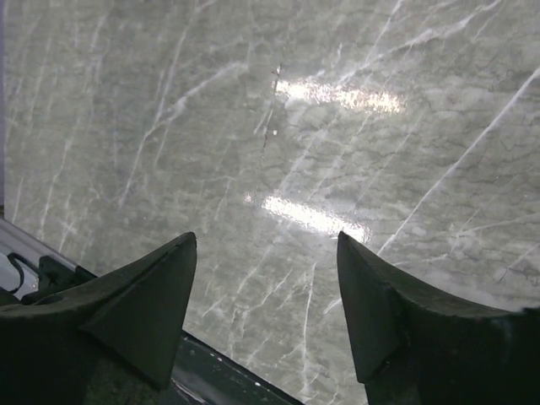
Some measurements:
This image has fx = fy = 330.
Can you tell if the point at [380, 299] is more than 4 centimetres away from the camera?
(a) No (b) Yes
b
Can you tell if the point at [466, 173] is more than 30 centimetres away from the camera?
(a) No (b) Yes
a
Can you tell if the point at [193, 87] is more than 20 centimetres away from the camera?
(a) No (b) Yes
b
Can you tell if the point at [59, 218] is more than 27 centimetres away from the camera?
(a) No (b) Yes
b
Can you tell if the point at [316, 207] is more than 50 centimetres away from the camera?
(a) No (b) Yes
a
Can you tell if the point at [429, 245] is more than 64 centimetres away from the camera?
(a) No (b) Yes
a
